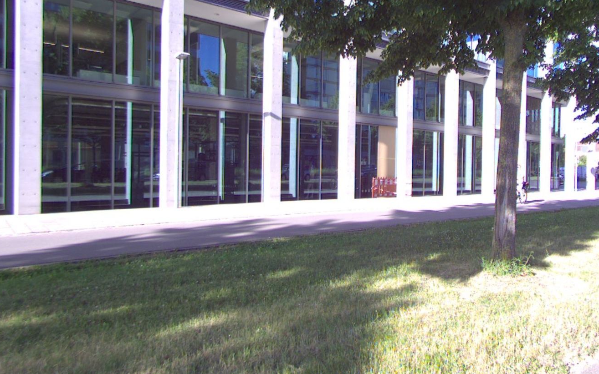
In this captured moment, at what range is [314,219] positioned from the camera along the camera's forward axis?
39.7 ft

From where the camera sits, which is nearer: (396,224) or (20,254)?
(20,254)

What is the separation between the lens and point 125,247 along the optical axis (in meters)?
8.17

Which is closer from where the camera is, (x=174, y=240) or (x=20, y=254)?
(x=20, y=254)

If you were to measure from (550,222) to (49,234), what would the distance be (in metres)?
11.8

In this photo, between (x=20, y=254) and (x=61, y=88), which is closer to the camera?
(x=20, y=254)

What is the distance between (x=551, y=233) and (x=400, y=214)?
459cm

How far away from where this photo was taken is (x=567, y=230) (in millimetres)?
10156

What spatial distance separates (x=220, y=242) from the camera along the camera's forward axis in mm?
8816

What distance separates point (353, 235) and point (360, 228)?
4.10 feet

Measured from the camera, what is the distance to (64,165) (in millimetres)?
14402

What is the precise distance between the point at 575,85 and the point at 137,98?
568 inches

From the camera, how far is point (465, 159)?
27144mm

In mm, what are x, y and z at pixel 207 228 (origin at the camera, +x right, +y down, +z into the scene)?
(-2041, 886, 10363)

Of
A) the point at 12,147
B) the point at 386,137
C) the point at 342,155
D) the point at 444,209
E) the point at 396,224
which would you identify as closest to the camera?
the point at 396,224

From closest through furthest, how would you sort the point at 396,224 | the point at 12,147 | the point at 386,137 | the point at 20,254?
the point at 20,254
the point at 396,224
the point at 12,147
the point at 386,137

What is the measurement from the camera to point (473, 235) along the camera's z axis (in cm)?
934

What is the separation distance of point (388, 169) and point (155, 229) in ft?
49.6

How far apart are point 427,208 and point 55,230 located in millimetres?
11176

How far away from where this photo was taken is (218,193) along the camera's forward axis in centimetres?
1974

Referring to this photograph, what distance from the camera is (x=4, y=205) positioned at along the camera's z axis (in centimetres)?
1489

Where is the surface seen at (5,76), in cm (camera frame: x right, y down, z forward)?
(-825, -303, 1325)

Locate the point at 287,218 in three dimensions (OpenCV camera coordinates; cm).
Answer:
(-31, 80, 1218)
